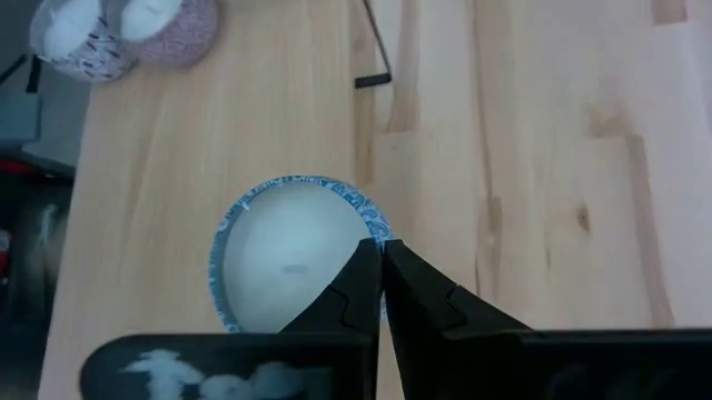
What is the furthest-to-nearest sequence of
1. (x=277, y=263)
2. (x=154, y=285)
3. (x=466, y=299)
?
(x=154, y=285), (x=277, y=263), (x=466, y=299)

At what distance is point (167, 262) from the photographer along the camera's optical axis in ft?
0.693

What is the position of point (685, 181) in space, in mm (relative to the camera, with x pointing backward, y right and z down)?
(-272, 252, -13)

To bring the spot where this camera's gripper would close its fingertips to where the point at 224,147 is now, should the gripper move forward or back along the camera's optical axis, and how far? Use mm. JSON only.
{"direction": "forward", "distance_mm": 109}

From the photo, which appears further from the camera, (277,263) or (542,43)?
(542,43)

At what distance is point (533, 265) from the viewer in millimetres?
289

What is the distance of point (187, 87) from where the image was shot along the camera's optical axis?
0.237 meters

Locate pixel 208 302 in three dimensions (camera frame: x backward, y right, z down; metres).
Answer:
(-0.198, -0.080, 0.057)

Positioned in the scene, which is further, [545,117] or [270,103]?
[545,117]

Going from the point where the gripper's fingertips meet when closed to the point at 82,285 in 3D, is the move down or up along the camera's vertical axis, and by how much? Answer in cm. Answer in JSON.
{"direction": "down", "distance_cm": 3.6}

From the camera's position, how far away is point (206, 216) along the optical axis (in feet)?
0.692

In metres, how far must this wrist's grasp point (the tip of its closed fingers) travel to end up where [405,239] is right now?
0.216

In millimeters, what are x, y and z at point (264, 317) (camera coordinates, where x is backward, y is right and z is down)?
(-121, -30, 40)

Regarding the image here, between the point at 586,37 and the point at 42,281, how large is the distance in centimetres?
89.7

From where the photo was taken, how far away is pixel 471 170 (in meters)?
0.318

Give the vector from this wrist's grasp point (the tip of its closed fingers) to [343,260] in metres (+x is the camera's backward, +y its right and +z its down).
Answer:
(-0.008, -0.014, 0.001)

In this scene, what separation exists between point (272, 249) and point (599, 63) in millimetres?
329

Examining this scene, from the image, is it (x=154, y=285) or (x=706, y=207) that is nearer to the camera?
(x=154, y=285)

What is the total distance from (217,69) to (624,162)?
0.313 m

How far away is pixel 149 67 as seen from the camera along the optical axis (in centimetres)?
25.1

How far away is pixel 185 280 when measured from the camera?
0.674ft

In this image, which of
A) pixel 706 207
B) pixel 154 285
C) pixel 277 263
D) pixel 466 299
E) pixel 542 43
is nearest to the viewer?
pixel 466 299

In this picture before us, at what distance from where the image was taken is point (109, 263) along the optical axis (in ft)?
0.730

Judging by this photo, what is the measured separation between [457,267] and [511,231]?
0.173ft

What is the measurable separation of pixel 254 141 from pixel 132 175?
89 mm

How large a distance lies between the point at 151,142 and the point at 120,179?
0.104 feet

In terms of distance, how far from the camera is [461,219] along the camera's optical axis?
12.27 inches
